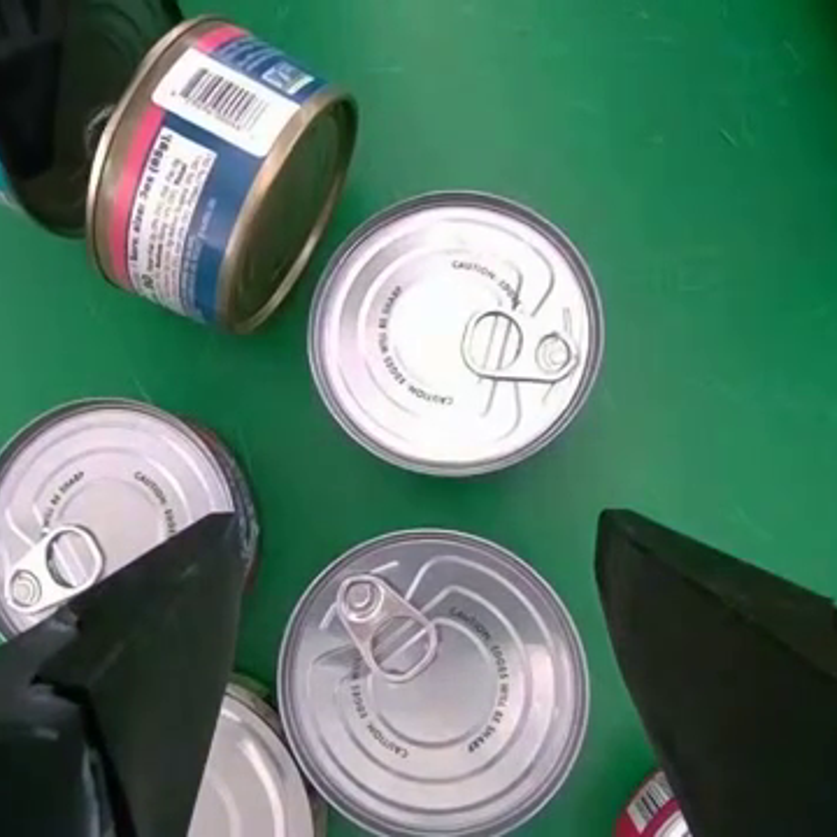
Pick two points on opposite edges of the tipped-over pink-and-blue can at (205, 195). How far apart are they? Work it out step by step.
Physical size ≈ 7.5 cm
Edge pixels: (153, 301), (278, 51)
Size in the image = sqrt((278 - 153)^2 + (301 - 51)^2) = 280 px
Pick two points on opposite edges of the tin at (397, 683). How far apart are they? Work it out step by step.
Physical size ≈ 8.5 cm
Edge pixels: (277, 683), (587, 683)
Size in the image = 587 - 277 = 310 px
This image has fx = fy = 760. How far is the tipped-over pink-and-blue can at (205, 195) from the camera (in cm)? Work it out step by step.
Depth = focal length * physical size / size in the image = 760 * 7.5 / 280 = 20.4 cm
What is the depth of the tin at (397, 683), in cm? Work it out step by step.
Depth = focal length * physical size / size in the image = 760 * 8.5 / 310 = 20.8 cm
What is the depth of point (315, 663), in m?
0.21
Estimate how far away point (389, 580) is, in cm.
21.6
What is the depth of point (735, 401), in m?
0.24
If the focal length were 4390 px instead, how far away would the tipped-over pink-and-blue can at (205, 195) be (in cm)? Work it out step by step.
Depth = focal length * physical size / size in the image = 4390 * 7.5 / 280 = 117.6 cm
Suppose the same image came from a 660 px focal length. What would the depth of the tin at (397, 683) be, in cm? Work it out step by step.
Depth = focal length * physical size / size in the image = 660 * 8.5 / 310 = 18.1 cm
